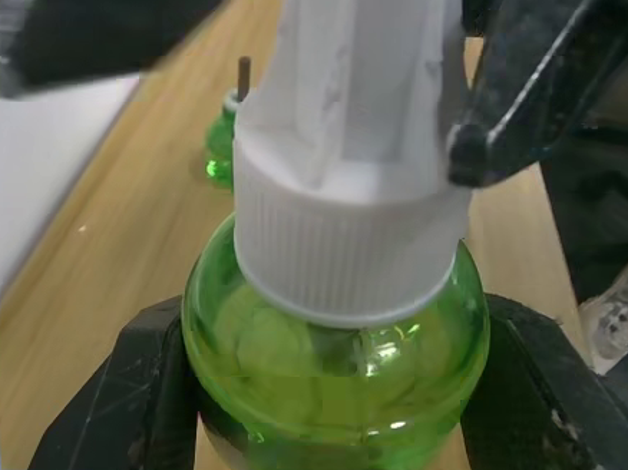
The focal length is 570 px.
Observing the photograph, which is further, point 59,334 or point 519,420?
point 59,334

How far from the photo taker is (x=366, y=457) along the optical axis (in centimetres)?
7.0

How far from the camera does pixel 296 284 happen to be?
60 millimetres

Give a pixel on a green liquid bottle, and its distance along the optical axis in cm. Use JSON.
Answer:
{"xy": [334, 379], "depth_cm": 6.5}

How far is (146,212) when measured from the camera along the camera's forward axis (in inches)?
13.98

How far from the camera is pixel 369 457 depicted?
2.75 inches

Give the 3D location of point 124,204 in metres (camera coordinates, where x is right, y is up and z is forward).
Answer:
(-0.123, 0.020, 0.360)

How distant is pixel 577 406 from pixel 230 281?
4.1cm

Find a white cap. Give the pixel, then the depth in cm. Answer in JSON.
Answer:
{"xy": [351, 133], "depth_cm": 5.3}

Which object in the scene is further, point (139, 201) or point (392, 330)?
point (139, 201)

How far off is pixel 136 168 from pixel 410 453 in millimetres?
347

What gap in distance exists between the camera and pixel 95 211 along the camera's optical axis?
352 millimetres

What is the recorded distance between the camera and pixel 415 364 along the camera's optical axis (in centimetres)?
6.7

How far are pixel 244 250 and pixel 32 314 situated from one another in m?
0.28

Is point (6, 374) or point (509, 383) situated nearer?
point (509, 383)

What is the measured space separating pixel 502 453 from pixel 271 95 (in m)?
0.05

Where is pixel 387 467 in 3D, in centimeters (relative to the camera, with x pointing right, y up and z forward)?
(0.9, -3.0, 7.3)

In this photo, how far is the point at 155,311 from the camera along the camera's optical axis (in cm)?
7.9

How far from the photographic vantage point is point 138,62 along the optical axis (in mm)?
68
